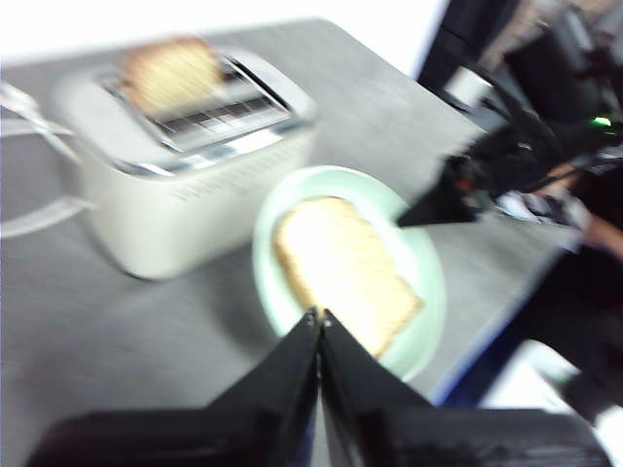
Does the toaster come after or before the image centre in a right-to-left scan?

After

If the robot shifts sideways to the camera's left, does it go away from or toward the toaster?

Toward

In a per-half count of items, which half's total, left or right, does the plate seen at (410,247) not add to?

Left

